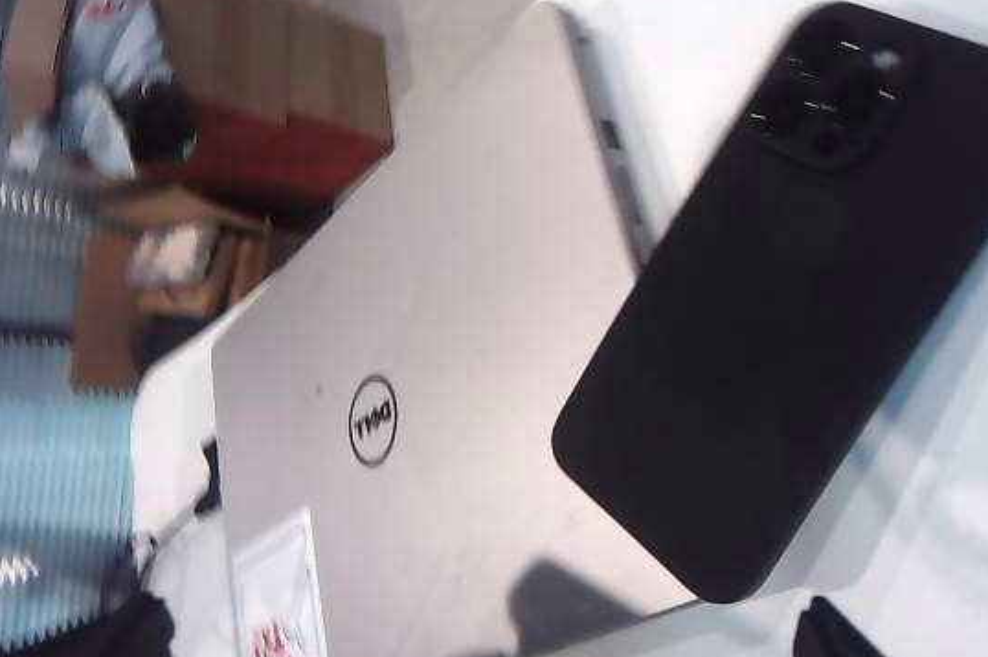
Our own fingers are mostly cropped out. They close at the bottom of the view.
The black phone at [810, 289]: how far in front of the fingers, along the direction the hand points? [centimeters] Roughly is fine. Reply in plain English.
The forward distance from the fingertips along the tool axis to the black phone at [810, 289] is 14 centimeters.
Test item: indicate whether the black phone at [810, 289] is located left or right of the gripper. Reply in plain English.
Relative to my fingers, the black phone at [810, 289] is on my right.
